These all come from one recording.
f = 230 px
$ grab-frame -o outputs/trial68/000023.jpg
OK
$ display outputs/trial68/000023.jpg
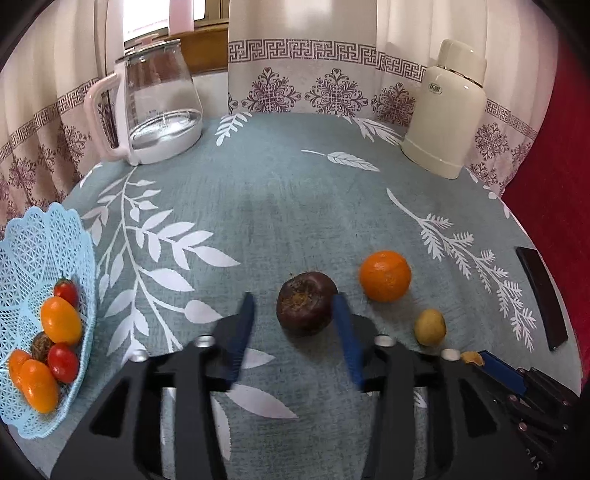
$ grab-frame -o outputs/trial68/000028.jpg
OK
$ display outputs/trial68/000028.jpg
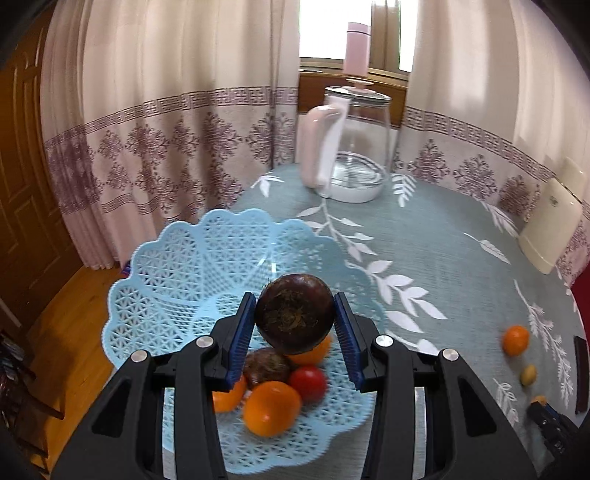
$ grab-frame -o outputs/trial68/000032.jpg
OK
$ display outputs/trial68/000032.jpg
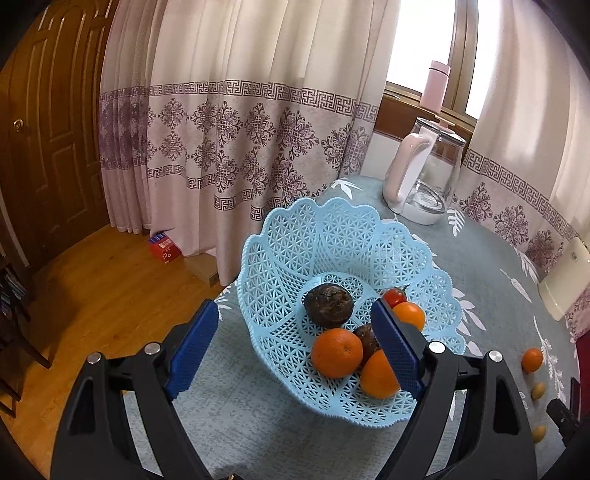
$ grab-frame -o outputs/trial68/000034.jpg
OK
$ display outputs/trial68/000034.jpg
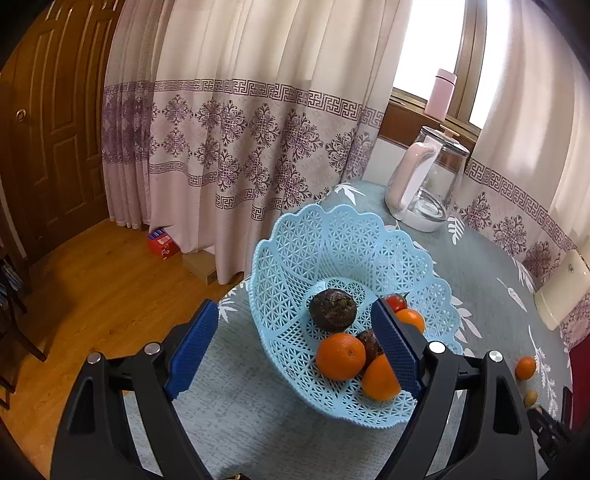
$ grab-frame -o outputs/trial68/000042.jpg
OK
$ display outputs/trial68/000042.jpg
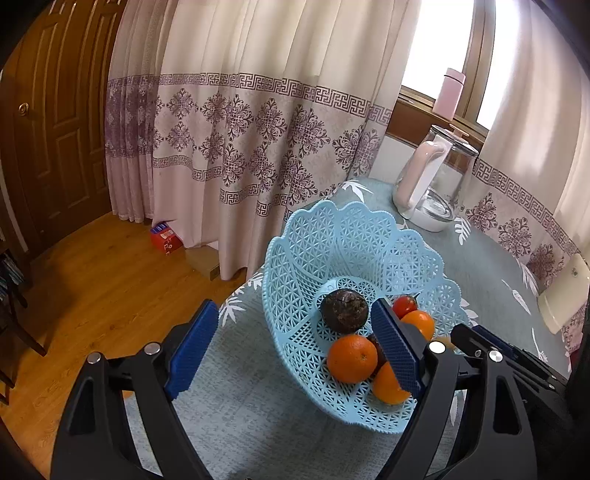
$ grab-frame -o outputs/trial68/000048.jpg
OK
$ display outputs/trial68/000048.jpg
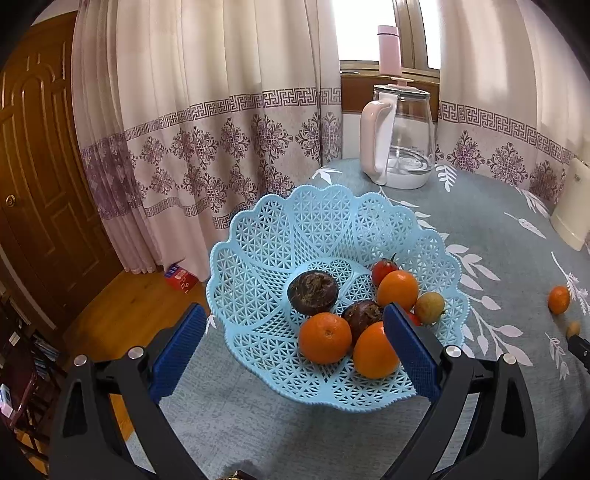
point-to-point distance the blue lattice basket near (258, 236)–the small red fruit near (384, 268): 12.4cm
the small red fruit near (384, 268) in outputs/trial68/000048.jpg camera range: 20.3cm
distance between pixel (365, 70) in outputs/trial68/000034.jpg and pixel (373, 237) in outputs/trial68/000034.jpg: 47.5cm
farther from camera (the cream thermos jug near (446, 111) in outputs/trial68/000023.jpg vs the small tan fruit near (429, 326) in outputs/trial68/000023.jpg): The cream thermos jug
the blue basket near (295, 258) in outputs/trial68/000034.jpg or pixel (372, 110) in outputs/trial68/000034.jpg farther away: Pixel (372, 110) in outputs/trial68/000034.jpg
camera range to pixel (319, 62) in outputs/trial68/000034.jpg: 46.3cm
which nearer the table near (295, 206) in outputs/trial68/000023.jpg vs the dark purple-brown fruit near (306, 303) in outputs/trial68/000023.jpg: The dark purple-brown fruit
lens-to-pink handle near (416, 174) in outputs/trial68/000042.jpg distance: 31.5cm
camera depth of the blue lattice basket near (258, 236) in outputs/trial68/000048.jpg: 21.7cm
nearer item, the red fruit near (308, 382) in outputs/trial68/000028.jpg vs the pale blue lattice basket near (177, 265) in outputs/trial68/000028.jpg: The red fruit
